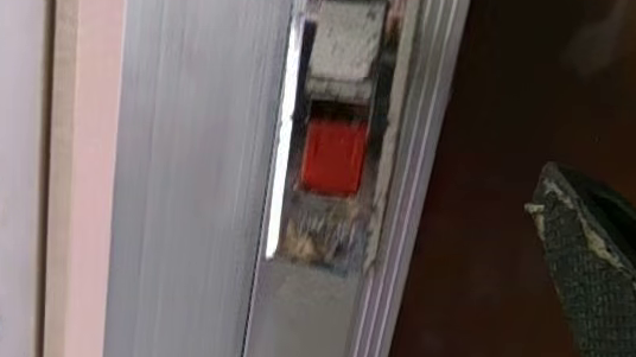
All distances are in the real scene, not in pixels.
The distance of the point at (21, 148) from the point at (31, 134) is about 1.2 cm.
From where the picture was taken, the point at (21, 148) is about 44.4 cm away.
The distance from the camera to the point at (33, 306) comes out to 47.5 cm.
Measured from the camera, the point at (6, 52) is 42.8 cm away.
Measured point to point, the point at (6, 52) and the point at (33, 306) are 16.4 cm apart.
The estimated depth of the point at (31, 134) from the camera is 44.1 cm.
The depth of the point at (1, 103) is 43.8 cm.
